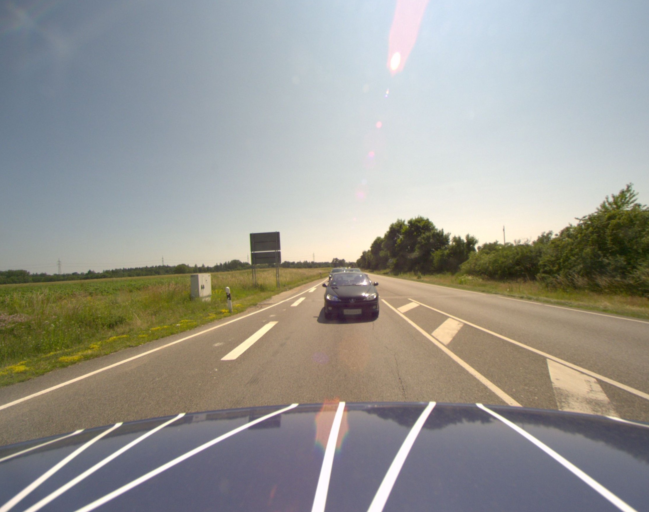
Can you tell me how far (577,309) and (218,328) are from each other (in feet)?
37.6

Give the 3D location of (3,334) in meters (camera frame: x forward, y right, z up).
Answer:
(7.42, -8.27, -2.03)

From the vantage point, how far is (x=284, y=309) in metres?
11.0

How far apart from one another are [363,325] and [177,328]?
5.43 meters

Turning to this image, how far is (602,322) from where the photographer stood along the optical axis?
657cm

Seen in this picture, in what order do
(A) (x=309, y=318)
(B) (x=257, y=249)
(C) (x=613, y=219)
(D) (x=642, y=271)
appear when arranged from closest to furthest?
(A) (x=309, y=318) → (D) (x=642, y=271) → (C) (x=613, y=219) → (B) (x=257, y=249)

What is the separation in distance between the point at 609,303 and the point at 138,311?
1804 cm

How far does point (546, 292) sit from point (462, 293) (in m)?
3.65

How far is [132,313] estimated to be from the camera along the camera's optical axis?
408 inches

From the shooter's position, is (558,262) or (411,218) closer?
(558,262)

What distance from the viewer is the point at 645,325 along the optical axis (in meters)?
6.07

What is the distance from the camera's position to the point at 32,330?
304 inches

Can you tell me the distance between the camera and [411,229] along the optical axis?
48.0 meters

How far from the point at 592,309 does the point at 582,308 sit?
0.76ft

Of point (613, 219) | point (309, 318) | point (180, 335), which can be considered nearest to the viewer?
point (180, 335)

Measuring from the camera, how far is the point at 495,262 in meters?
19.8

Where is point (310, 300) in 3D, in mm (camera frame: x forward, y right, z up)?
(13363, -666, -2258)

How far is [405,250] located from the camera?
1870 inches

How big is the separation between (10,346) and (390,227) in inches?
2073

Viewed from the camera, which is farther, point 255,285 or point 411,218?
point 411,218

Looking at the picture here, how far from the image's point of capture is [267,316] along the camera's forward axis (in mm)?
9523

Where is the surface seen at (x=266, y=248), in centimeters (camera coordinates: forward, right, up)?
(2073, -433, 56)

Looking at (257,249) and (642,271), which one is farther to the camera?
(257,249)
